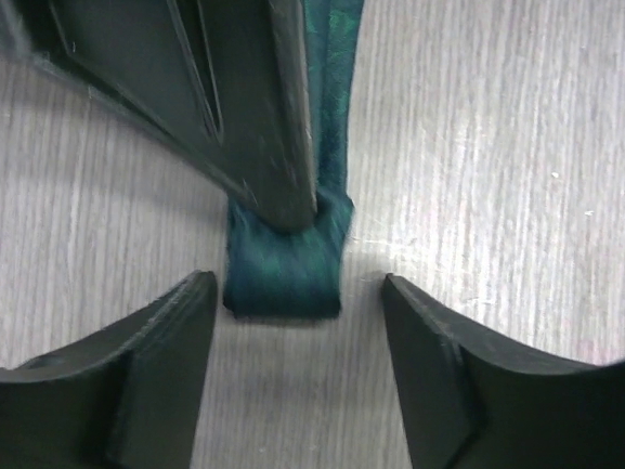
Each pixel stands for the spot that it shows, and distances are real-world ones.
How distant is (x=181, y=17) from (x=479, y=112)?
0.370ft

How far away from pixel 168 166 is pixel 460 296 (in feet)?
0.382

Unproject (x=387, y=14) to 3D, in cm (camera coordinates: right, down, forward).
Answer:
(2.8, -8.3, 15.9)

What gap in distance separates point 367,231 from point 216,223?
2.17 inches

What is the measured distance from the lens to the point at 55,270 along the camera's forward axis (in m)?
0.152

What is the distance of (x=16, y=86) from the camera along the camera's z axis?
0.508 ft

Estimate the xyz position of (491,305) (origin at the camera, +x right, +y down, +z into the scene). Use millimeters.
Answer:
(65, 26, 154)

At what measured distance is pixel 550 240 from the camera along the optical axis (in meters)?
0.156

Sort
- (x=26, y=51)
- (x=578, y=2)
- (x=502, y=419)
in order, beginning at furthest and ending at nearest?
1. (x=578, y=2)
2. (x=26, y=51)
3. (x=502, y=419)

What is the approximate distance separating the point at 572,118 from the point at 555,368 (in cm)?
12.8

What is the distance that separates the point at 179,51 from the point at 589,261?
0.155 meters

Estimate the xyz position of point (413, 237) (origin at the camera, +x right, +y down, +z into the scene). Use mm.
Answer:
(37, 1, 155)

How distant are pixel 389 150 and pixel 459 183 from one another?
29mm

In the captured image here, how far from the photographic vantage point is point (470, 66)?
0.158 meters

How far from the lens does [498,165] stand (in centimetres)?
15.7

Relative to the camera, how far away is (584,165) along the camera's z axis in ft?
0.517

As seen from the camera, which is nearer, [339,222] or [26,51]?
[26,51]

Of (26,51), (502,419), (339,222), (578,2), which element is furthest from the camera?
(578,2)

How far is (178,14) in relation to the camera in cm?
9.0

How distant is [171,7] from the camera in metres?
0.090

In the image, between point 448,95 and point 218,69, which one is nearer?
point 218,69

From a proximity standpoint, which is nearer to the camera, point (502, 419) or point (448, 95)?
point (502, 419)

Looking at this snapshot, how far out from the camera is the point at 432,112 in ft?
0.516
